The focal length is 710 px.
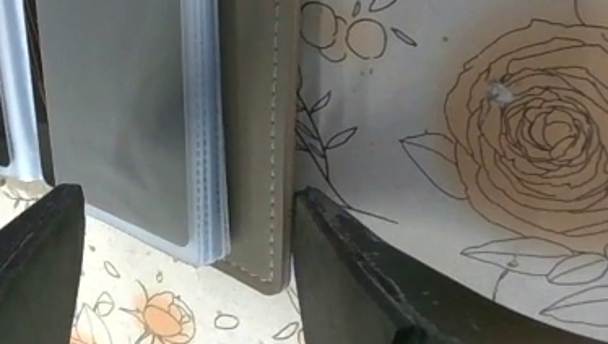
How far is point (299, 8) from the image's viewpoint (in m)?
0.14

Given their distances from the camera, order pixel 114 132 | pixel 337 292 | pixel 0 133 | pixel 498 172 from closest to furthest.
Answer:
1. pixel 337 292
2. pixel 498 172
3. pixel 114 132
4. pixel 0 133

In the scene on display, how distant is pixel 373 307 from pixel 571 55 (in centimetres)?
6.1

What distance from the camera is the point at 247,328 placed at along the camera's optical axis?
0.18m

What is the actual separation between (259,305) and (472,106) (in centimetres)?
7.5

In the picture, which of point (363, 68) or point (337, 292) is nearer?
point (337, 292)

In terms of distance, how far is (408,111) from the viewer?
0.14 m

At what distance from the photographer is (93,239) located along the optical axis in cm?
19.9

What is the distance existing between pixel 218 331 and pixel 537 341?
0.12 meters

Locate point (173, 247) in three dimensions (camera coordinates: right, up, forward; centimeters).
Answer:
(-3.0, -1.7, 15.9)

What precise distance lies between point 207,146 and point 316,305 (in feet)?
0.14

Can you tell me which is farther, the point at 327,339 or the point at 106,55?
the point at 106,55

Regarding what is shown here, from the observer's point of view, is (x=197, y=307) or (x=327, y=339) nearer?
(x=327, y=339)

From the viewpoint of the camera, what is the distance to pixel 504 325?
8.2 centimetres

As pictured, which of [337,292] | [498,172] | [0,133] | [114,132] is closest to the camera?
[337,292]

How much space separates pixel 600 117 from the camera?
0.407 ft

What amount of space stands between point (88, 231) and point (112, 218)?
0.04 m

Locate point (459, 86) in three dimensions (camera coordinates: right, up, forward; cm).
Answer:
(2.7, 1.6, 13.3)

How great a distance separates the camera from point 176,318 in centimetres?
19.4

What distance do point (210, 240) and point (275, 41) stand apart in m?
0.05

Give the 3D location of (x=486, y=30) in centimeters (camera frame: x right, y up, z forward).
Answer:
(3.1, 2.5, 12.6)

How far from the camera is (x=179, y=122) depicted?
145 mm

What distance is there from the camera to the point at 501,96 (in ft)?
0.43
